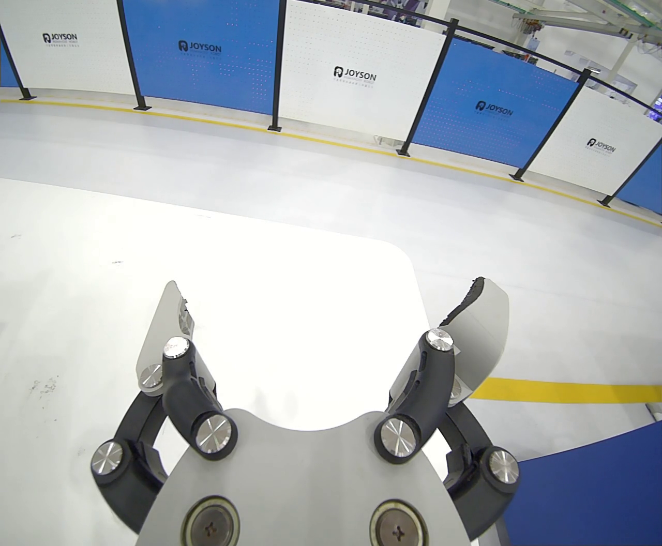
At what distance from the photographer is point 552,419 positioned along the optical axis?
98.6 centimetres

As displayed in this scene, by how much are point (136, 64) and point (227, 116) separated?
784 mm

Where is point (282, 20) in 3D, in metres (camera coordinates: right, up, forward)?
(-0.293, 1.818, 1.831)

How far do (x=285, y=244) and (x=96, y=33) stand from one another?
9.119ft

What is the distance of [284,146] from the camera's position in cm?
214.9

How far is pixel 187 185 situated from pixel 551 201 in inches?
137.16

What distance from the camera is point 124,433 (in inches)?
2.80

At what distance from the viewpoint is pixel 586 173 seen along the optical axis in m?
2.703

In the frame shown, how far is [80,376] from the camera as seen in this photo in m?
0.231

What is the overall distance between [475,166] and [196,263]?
3.199m

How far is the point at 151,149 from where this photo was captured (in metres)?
1.748

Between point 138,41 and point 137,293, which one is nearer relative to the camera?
point 137,293

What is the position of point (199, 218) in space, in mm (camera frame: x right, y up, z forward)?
(-207, 66, 424)

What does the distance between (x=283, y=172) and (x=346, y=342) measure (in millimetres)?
1752

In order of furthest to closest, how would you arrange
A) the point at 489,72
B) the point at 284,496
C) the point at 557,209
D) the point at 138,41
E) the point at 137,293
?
1. the point at 557,209
2. the point at 489,72
3. the point at 138,41
4. the point at 137,293
5. the point at 284,496

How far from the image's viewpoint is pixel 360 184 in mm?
1993

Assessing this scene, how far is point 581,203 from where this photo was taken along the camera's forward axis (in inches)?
104.22

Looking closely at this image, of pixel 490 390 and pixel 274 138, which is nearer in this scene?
pixel 490 390

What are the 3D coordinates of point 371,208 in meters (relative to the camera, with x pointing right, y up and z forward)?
(0.354, 0.356, 1.781)

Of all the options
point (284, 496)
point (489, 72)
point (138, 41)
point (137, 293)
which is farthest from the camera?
point (489, 72)

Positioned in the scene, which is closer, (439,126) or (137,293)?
(137,293)

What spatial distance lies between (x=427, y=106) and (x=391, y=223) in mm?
1401

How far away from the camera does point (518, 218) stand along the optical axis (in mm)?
2109
